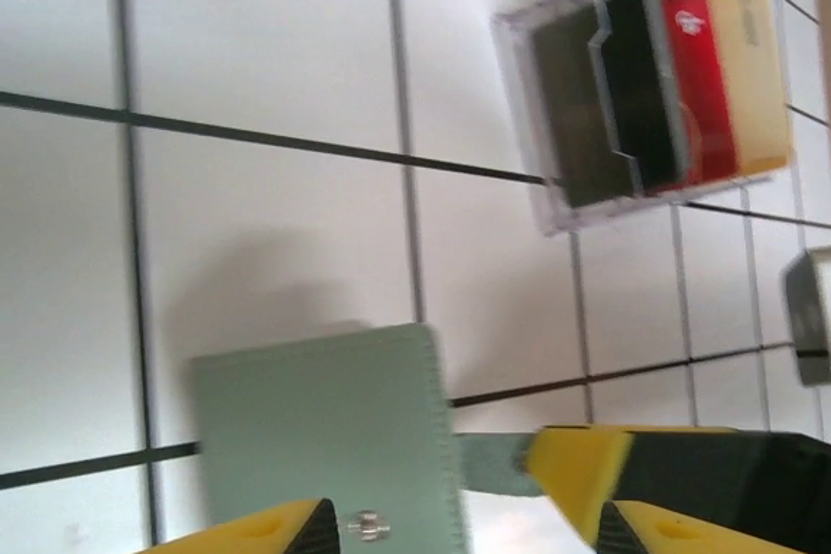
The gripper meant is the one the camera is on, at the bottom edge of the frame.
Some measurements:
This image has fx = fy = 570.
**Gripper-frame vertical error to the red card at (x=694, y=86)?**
Up: 52 millimetres

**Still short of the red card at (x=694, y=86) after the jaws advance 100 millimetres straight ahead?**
Yes

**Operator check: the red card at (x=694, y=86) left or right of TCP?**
Right

